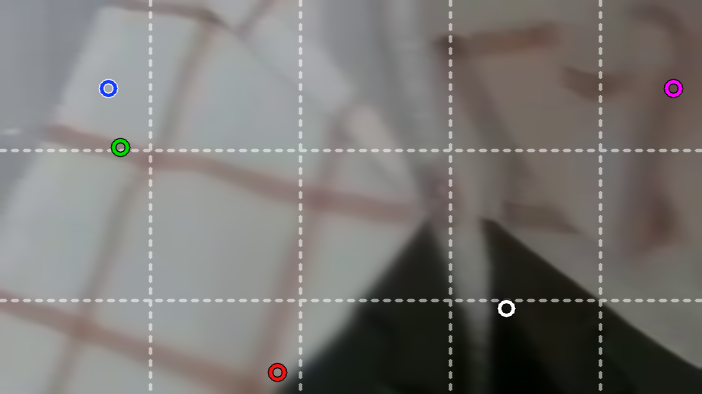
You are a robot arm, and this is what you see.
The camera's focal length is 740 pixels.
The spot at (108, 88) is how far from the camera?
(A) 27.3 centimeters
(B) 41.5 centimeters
(A)
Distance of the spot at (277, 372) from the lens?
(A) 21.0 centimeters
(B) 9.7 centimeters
(A)
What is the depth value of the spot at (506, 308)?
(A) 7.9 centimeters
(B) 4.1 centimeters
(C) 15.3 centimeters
(A)
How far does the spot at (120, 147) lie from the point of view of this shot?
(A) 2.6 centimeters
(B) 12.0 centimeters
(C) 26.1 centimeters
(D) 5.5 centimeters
(C)
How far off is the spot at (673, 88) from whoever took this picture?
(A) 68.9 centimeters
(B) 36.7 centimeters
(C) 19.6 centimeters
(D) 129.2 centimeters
(C)
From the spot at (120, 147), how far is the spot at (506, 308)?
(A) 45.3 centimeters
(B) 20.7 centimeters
(B)
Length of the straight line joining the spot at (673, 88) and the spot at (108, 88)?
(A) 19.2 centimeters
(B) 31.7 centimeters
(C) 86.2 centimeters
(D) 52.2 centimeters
(A)
